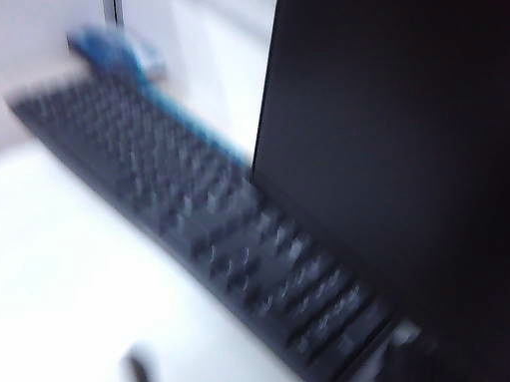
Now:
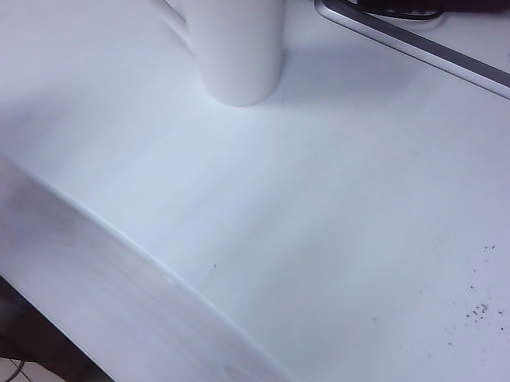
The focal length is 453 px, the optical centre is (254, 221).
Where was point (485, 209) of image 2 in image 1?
out of view
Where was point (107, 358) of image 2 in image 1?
out of view
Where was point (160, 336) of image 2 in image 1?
out of view
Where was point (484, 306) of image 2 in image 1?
out of view
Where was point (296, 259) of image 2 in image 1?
out of view
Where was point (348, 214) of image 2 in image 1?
out of view
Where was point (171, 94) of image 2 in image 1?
out of view
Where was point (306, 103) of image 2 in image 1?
out of view
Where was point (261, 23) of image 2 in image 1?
out of view
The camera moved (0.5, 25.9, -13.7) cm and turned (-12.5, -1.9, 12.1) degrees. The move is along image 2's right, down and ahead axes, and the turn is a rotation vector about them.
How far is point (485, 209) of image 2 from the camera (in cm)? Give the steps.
In image 1: out of view, so can't triangulate
Depth by eye ≈ 33.5 cm
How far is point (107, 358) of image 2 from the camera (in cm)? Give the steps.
In image 1: out of view, so can't triangulate
Depth by eye ≈ 28.7 cm
